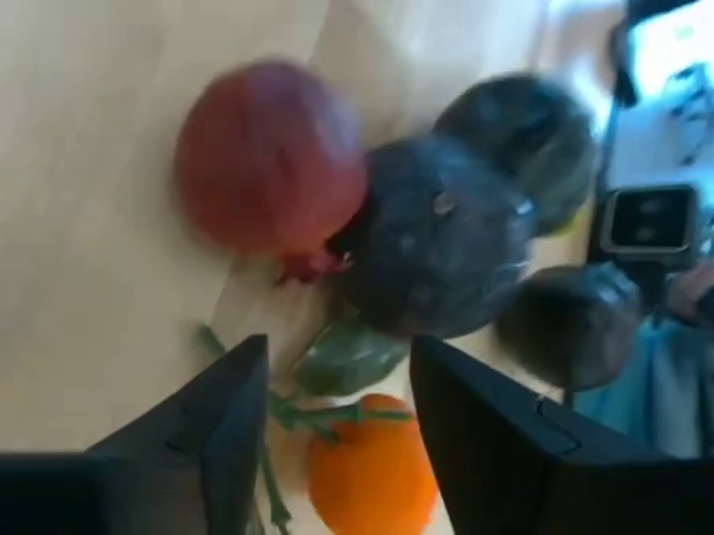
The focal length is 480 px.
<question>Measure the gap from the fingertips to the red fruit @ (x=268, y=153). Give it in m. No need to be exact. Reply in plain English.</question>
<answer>The distance separating the red fruit @ (x=268, y=153) from the fingertips is 0.05 m.</answer>
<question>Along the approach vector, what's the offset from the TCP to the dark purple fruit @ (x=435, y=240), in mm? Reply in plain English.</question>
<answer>The dark purple fruit @ (x=435, y=240) lies ahead of the gripper tips, along the gripper axis, by 32 mm.</answer>
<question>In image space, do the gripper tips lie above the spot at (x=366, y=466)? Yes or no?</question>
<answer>Yes.</answer>
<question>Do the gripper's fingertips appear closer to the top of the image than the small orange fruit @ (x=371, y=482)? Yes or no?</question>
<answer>Yes.</answer>
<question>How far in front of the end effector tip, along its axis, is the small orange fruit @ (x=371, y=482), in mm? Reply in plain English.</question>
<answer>Ignoring sideways offset, the small orange fruit @ (x=371, y=482) is ahead of the fingertips along the gripper's axis by 13 mm.</answer>
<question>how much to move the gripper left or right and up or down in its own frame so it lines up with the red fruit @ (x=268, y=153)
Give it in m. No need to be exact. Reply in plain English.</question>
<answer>The in-plane displacement from the gripper axis to the red fruit @ (x=268, y=153) amounts to 0.02 m to the left and 0.04 m up.</answer>
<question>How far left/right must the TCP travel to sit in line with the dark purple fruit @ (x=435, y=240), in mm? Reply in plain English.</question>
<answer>I need to move sideways to line up with the dark purple fruit @ (x=435, y=240), and the move is 26 mm to the right.</answer>
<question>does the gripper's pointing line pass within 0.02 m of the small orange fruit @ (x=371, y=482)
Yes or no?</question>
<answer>No</answer>
